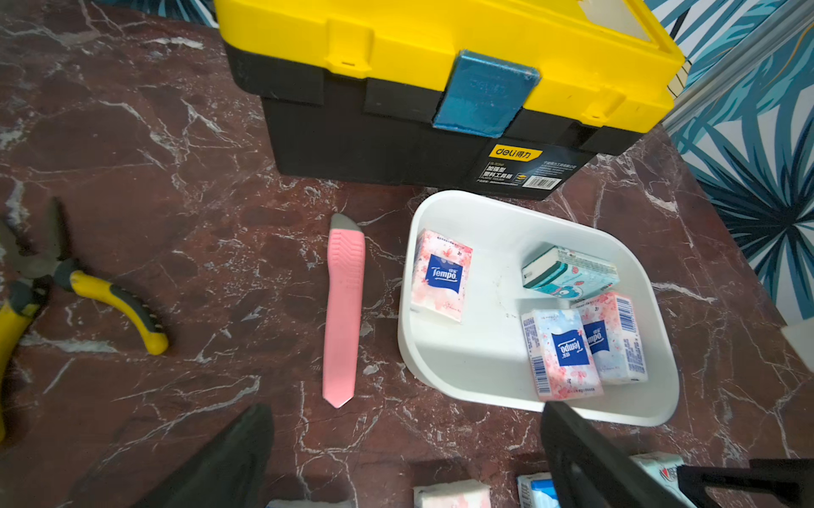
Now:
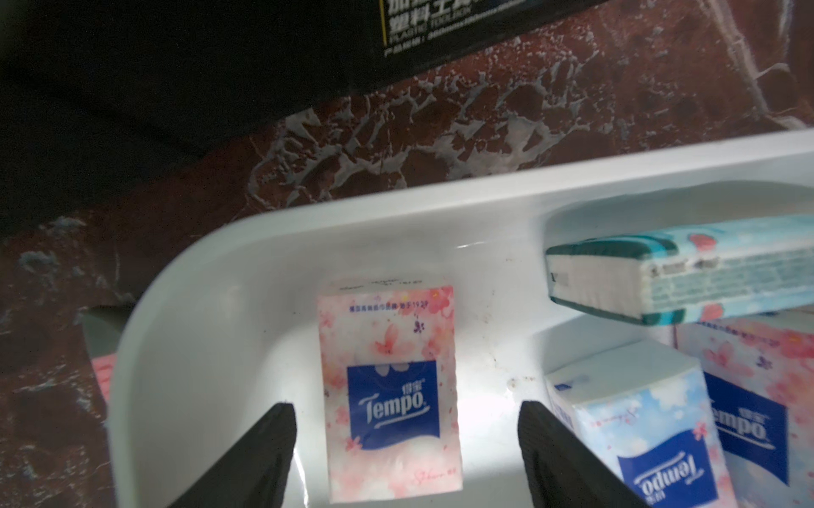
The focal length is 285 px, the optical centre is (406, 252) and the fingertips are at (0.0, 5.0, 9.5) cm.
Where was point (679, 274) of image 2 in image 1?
[565, 256]
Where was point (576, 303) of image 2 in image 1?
[535, 277]
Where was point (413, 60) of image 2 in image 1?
[481, 188]
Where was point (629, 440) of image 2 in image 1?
[555, 327]
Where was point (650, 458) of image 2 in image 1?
[563, 337]
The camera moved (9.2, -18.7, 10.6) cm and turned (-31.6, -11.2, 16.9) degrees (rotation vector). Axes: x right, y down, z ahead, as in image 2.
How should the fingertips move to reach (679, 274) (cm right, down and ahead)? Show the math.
In image 1: (565, 256)
Lens distortion: small
With the camera's turn undone = (565, 256) rotated by (31.6, 11.2, -16.9) degrees = (665, -15)
Disparity in y = -15 - 274 = -289 px
Pixels from centre = -15 - 252 = -267 px
Depth = (focal length * move down - pixels from centre * move ahead) / disparity = (285 * (-18.7) - (-267) * 10.6) / (-289) = (-5329.5 - (-2830.2)) / (-289) = -2499.3 / (-289) = 8.6 cm
Right of the camera = (x - centre x) * depth / focal length = (679 - 406) * 8.6 / 285 = 8.2 cm
Down from the camera = (y - centre y) * depth / focal length = (274 - 252) * 8.6 / 285 = 0.7 cm
Offset = (right, down, depth) - fingertips = (8.2, 0.7, 8.6) - (0.0, 5.0, 9.5) = (8.2, -4.3, -0.9) cm
Is that point where the fingertips would close? no
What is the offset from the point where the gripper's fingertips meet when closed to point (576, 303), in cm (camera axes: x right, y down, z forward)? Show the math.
In image 1: (535, 277)
Lens distortion: small
With the camera's turn undone = (535, 277) rotated by (31.6, 11.2, -16.9) degrees = (615, 38)
Disparity in y = 38 - 303 = -265 px
Pixels from centre = 38 - 252 = -214 px
Depth = (focal length * move down - pixels from centre * move ahead) / disparity = (285 * (-18.7) - (-214) * 10.6) / (-265) = (-5329.5 - (-2268.4)) / (-265) = -3061.1 / (-265) = 11.6 cm
Right of the camera ~ 7.0 cm
Down from the camera ~ 1.9 cm
Offset = (right, down, depth) - fingertips = (7.0, 1.9, 11.6) - (0.0, 5.0, 9.5) = (7.0, -3.1, 2.1) cm
Is that point where the fingertips would close? no
